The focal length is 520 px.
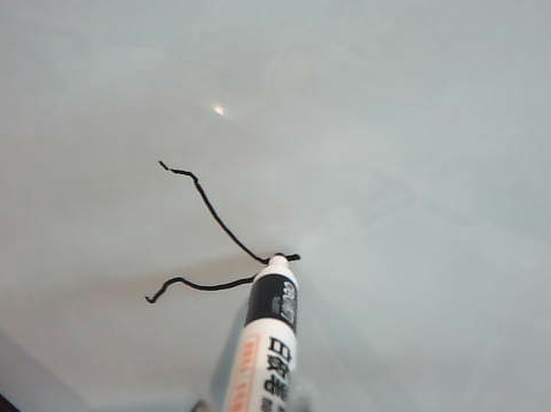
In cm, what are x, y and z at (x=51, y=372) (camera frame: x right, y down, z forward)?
(-13.7, 10.2, 33.2)

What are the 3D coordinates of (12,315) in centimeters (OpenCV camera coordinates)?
(-16.1, 6.7, 33.2)

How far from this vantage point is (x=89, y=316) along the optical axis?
287 mm

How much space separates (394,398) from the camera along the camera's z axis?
0.21 metres

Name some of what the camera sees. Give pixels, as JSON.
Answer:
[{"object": "pen", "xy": [261, 387]}]

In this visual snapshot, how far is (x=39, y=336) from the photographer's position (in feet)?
1.06

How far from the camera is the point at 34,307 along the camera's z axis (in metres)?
0.31

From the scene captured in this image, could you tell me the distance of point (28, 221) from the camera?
11.47 inches

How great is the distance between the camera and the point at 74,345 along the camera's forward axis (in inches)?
12.02

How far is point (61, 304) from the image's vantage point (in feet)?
0.98

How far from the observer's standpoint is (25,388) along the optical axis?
35.5cm
